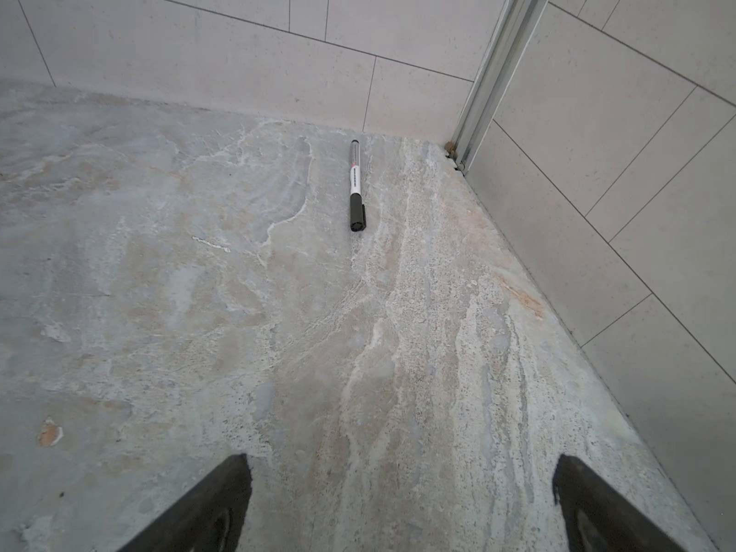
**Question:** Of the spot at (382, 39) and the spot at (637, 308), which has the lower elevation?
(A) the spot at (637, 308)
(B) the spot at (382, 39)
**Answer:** A

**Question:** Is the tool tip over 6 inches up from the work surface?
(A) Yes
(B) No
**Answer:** B

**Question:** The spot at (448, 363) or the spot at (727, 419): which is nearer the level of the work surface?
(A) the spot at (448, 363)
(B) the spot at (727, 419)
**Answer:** A

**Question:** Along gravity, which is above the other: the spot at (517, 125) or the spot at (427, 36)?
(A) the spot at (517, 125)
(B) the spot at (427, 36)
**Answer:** B

